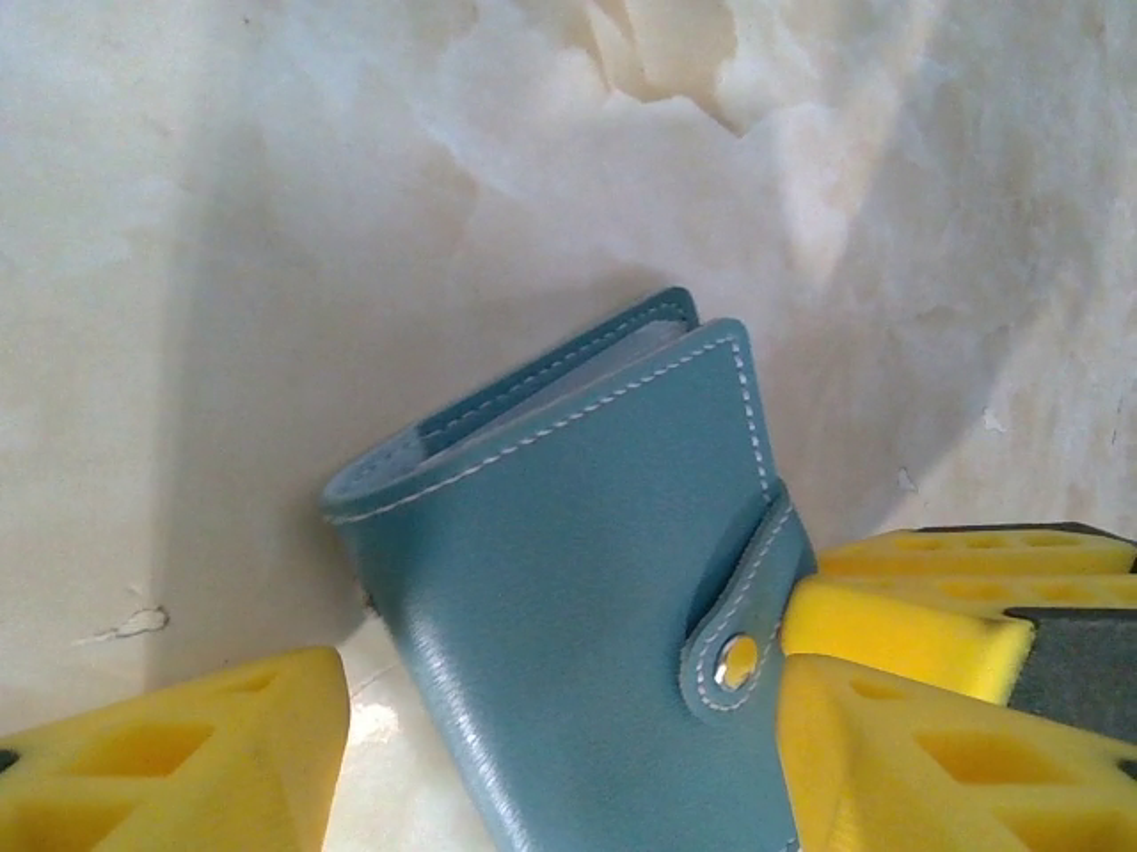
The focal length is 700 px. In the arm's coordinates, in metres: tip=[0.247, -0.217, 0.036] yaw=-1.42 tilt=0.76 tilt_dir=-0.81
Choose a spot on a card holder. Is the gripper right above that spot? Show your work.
Card holder: at (578, 545)
Spot straight below the gripper: (549, 679)
Gap right in the picture ≈ 0.005 m
Gap up in the picture ≈ 0.017 m
Picture right, in the arm's axes = (cos(yaw), sin(yaw)) = (cos(-1.42), sin(-1.42)) = (0.150, -0.989)
Picture up, in the arm's axes = (-sin(yaw), cos(yaw)) = (0.989, 0.150)
Move = gap right * picture right + gap up * picture up = 0.005 * (0.150, -0.989) + 0.017 * (0.989, 0.150) = (0.018, -0.002) m
New position = tip + move = (0.247, -0.217) + (0.018, -0.002) = (0.265, -0.219) m
Distance to move = sqrt(0.018^2 + (-0.002)^2) = 0.018 m
Lined up (within 0.02 m)? 0.018 < 0.02, so yes
